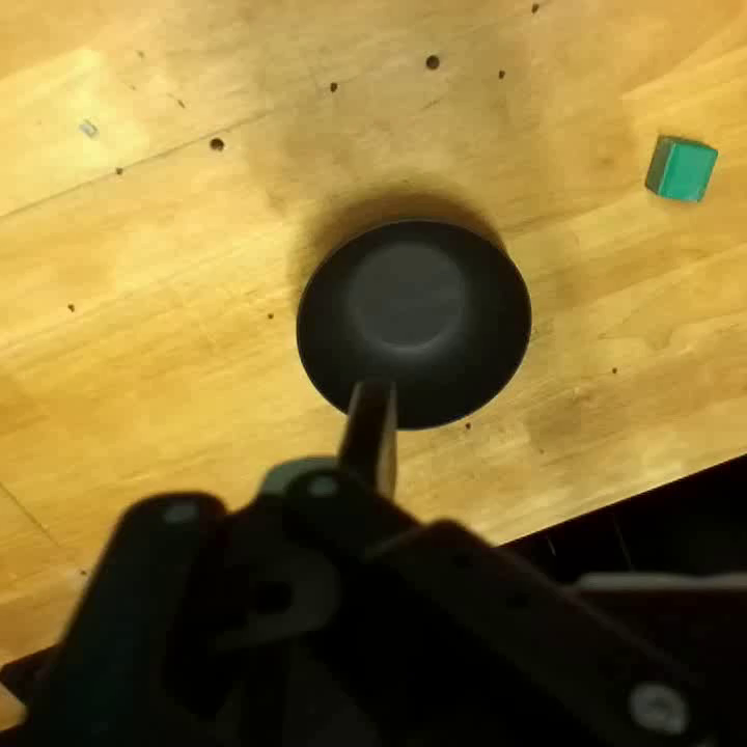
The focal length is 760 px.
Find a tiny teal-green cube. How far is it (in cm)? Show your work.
Location: (684, 171)
Edge pixels: (650, 160), (710, 178)
Size in pixels = √((710 − 650)² + (178 − 160)²) = 63 px
Physical size ≈ 4.6 cm
Distance from the camera = focal length × physical size ÷ size in pixels = 760 × 4.6 ÷ 63 = 55.5 cm
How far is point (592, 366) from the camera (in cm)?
65.3
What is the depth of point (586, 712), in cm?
6.9
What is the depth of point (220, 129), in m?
0.523
